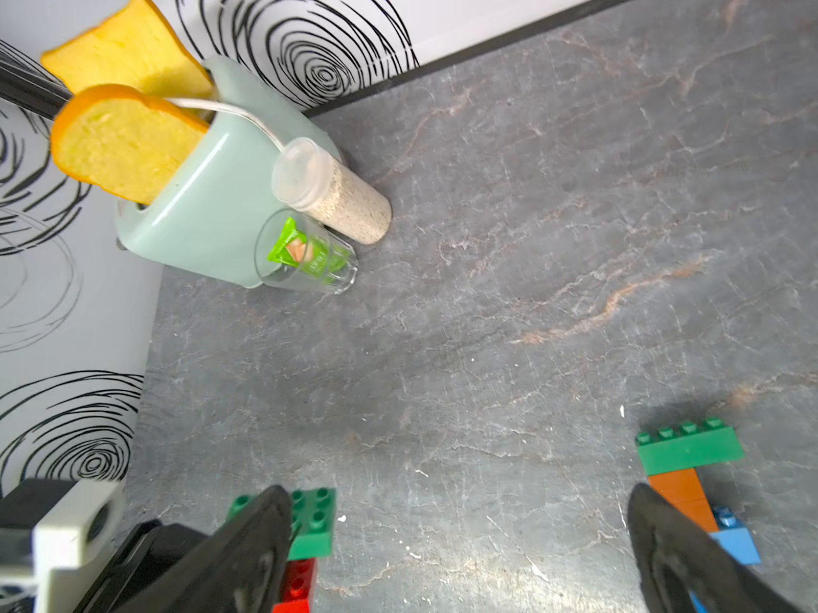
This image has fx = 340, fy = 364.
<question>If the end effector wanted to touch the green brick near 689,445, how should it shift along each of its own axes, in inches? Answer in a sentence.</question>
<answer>In the tool frame, the offset from the fingertips to the green brick near 689,445 is 6.4 inches right, 4.2 inches down and 4.6 inches forward.</answer>
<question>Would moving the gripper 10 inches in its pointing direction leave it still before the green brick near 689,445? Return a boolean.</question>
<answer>False</answer>
